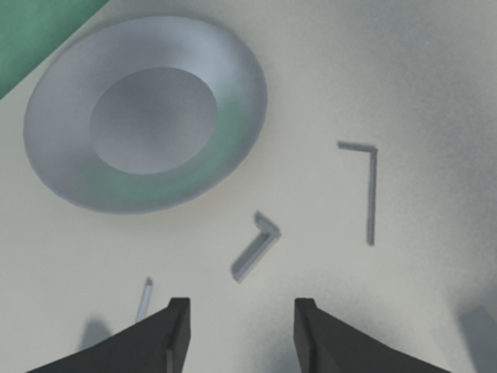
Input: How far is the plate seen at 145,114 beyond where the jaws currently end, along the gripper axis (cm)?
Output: ~15.6 cm.
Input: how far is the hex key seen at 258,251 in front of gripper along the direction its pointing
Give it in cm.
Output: ~9.2 cm.
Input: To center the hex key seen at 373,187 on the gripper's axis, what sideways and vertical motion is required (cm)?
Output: 8.2 cm to the right and 2.9 cm up.
